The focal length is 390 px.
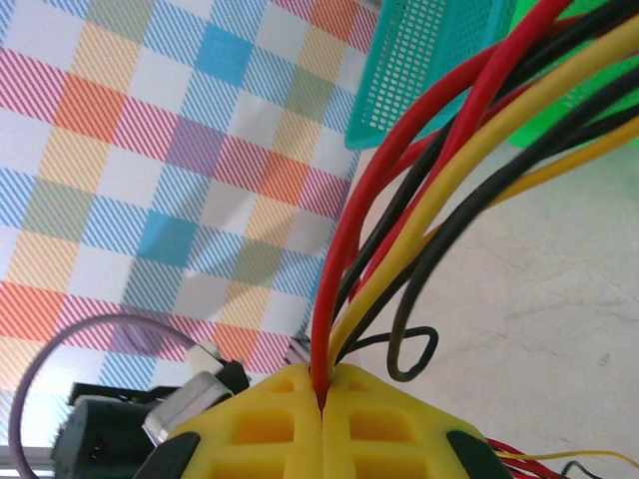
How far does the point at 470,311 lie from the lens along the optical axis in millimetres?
427

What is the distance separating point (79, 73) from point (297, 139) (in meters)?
0.381

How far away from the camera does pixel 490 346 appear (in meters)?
0.393

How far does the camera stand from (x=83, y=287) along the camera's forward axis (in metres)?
0.656

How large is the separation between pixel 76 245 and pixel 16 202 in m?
0.106

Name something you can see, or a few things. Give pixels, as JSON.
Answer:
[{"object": "cables", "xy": [419, 200]}]

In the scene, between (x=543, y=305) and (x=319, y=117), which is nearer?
(x=543, y=305)

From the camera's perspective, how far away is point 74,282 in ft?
2.134

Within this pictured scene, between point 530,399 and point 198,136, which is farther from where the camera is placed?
point 198,136

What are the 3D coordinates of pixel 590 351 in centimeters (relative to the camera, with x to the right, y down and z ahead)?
(22.0, 8.9, 31.1)

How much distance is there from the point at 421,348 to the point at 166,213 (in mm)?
486

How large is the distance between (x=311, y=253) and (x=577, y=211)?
52.9 centimetres

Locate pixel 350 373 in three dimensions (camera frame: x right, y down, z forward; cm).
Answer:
(0.8, 2.9, 8.6)

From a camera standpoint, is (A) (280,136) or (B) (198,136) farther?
(A) (280,136)

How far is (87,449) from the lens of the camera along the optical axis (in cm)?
25.0

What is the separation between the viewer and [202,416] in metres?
0.069

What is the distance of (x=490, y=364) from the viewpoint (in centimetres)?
38.7

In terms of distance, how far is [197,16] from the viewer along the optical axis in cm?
68.1
